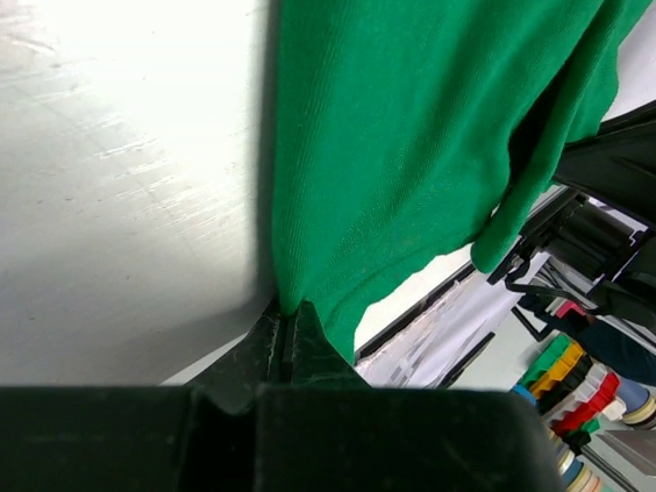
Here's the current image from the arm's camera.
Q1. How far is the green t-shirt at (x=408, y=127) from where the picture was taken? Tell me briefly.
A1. From the lens, the green t-shirt at (x=408, y=127) is about 13.2 cm away.

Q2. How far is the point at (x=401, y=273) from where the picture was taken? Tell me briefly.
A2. From the lens, the point at (x=401, y=273) is about 20.0 cm away.

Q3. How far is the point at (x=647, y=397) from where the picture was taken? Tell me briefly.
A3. From the lens, the point at (x=647, y=397) is about 252.9 cm away.

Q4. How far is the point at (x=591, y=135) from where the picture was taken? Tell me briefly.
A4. From the lens, the point at (x=591, y=135) is about 24.7 cm away.

